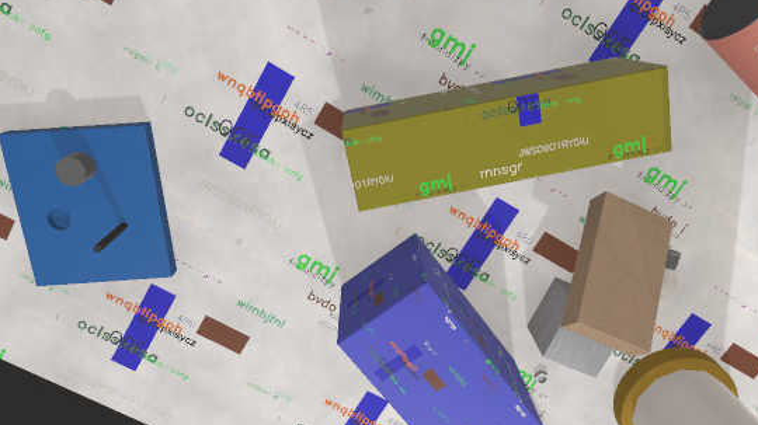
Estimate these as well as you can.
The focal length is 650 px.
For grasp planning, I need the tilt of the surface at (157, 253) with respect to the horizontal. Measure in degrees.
0°.
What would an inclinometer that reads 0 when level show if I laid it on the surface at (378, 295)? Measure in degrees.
90°.
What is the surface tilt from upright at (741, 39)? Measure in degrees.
33°.
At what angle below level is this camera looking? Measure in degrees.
73°.
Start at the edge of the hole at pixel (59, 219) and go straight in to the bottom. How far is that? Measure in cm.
0.6 cm.
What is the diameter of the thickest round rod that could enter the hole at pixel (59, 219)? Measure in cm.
1.5 cm.
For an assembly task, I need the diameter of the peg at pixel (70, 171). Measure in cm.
1.8 cm.
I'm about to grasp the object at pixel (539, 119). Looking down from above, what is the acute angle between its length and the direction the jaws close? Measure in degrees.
12°.
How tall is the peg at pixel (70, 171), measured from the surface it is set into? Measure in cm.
1.7 cm.
